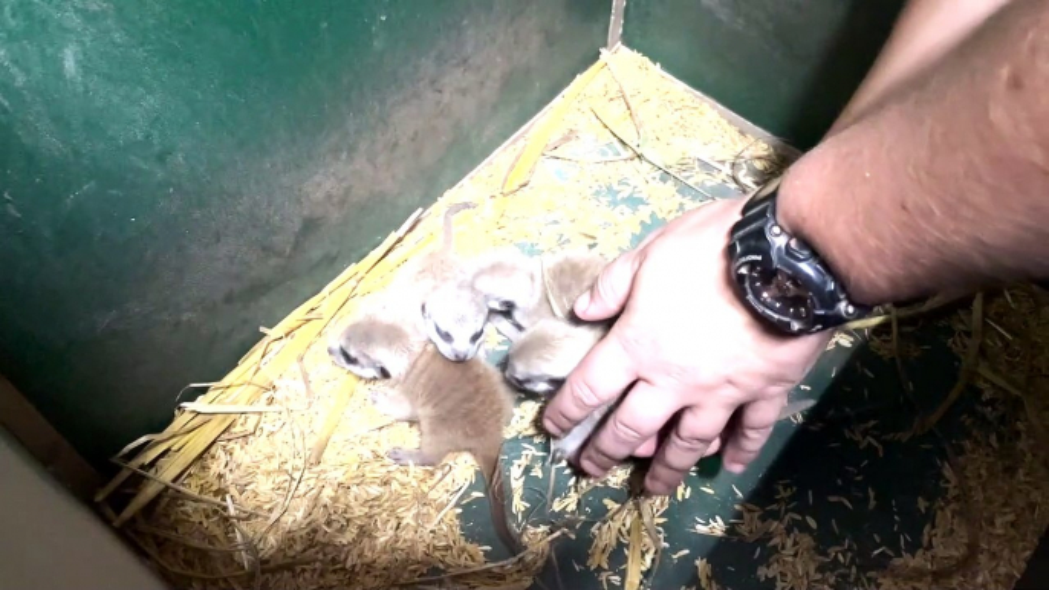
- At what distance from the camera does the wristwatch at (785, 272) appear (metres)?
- about 0.434 metres
